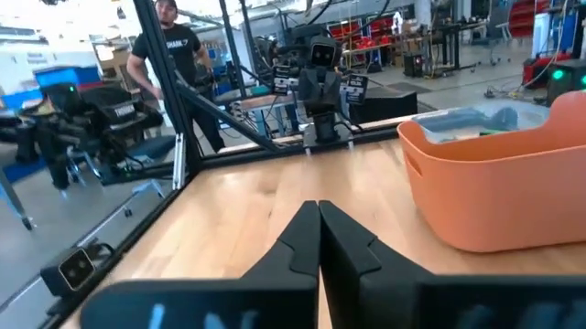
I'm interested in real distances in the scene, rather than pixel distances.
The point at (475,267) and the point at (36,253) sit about 110.6 in from each other.
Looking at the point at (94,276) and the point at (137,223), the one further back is the point at (137,223).
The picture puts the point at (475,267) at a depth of 11.8 in.
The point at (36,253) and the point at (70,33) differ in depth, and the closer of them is the point at (36,253).
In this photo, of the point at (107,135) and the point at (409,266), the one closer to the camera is the point at (409,266).
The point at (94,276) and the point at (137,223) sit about 6.1 in from each other.
